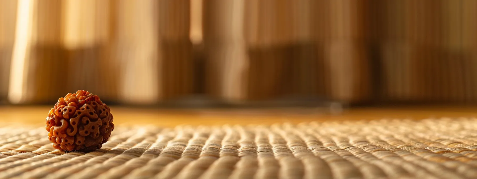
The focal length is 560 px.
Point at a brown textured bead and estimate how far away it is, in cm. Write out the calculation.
Position in the image: (79, 122)
Edge pixels: (46, 130), (112, 115)
Apparent size = √((112 − 46)² + (130 − 115)²) = 68 px
Real size ≈ 2.1 cm
Depth = focal length × real size / apparent size = 560 × 2.1 / 68 = 17.3 cm
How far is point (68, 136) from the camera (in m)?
0.173
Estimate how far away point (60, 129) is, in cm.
17.3
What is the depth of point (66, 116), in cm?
17.3
